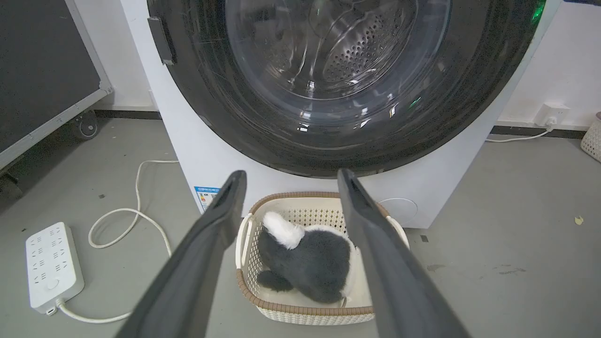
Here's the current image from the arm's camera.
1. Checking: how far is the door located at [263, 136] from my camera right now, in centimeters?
39.4 centimeters
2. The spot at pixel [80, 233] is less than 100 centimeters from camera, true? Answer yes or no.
yes
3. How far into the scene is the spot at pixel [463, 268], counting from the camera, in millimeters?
544 millimeters
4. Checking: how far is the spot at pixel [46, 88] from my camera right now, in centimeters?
74.6 centimeters
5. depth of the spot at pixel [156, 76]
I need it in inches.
15.0 inches
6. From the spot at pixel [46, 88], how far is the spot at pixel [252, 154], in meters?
0.897 meters
